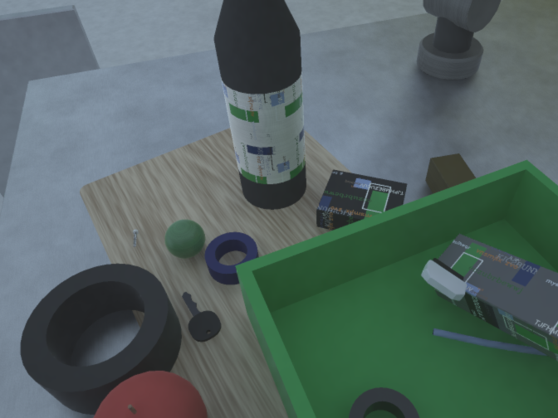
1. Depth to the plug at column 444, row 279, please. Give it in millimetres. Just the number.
344
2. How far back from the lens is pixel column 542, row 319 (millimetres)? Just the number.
311
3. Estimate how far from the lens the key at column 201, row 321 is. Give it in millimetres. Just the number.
414
